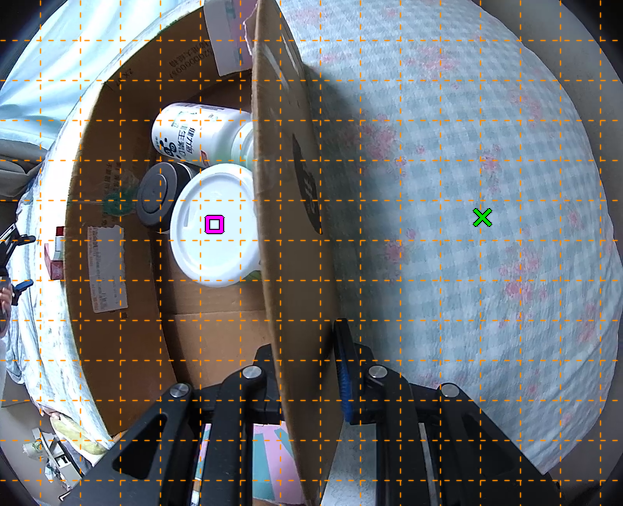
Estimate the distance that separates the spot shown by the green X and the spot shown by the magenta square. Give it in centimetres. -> Approximately 34.6 centimetres
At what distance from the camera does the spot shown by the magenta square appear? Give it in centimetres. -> Approximately 25.1 centimetres
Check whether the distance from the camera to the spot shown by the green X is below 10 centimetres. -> No
